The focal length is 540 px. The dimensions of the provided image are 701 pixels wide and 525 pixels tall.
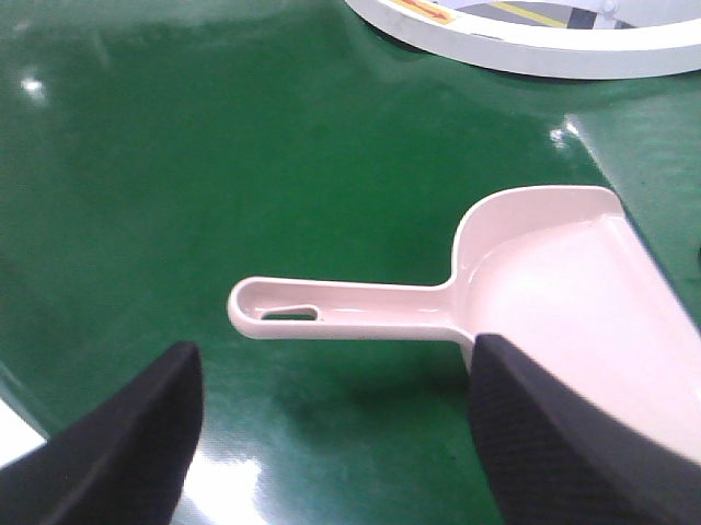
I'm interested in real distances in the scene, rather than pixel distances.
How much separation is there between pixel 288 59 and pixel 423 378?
397 millimetres

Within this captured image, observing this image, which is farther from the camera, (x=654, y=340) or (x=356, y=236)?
(x=356, y=236)

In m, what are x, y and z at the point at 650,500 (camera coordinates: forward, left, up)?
(0.062, -0.036, -0.030)

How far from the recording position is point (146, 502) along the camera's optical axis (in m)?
0.083

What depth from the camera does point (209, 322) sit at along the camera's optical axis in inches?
14.68

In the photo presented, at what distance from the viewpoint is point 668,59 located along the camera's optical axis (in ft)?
1.731

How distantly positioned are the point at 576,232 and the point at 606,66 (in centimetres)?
21.9

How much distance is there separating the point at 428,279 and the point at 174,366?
308mm

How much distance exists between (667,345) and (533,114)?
0.251 meters

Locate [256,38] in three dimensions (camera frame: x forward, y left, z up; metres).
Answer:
(0.627, 0.089, 0.231)

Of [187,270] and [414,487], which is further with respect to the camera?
[187,270]

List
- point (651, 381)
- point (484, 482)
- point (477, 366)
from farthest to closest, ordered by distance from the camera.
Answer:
1. point (651, 381)
2. point (484, 482)
3. point (477, 366)

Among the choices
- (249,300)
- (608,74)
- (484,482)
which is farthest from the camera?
(608,74)

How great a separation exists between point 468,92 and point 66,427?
1.463ft

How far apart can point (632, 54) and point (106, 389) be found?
21.15 inches

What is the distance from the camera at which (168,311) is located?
0.380 meters

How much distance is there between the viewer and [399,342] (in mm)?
359

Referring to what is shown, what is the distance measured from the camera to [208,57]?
0.605m

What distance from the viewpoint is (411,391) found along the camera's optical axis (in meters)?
0.336

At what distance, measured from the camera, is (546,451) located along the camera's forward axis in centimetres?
8.3

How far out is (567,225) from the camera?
1.341 ft

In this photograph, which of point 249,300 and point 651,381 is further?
point 651,381

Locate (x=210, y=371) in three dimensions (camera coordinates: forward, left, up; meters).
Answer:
(0.349, 0.079, -0.086)
